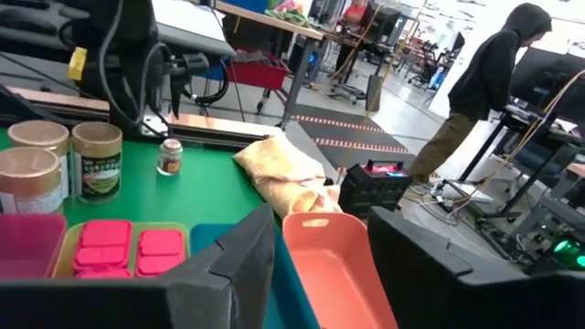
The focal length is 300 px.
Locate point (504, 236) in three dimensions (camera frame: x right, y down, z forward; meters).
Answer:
(1.805, 0.605, 2.543)

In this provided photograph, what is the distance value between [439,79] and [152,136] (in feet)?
20.092

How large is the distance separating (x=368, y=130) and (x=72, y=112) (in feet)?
11.893

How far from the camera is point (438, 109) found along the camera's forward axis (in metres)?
5.420

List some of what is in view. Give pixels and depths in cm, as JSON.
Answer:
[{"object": "person", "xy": [475, 82], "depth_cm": 223.2}]

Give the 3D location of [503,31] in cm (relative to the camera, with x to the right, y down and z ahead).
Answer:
(146.6, -95.4, 207.3)

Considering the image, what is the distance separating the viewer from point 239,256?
6.7cm

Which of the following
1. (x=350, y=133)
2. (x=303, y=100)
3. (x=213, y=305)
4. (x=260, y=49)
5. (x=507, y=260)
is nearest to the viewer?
(x=213, y=305)

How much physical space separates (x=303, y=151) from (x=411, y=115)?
10.553 feet

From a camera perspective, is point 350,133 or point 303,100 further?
point 303,100

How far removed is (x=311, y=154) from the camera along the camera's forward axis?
2.734 m

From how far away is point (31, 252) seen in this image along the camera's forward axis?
13.36 inches

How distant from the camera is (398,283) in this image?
0.082m

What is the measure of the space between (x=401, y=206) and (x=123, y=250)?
97.25 inches

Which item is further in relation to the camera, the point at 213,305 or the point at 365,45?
the point at 365,45

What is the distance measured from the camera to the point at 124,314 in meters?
0.036

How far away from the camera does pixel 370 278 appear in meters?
0.448

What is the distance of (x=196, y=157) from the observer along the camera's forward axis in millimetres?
646
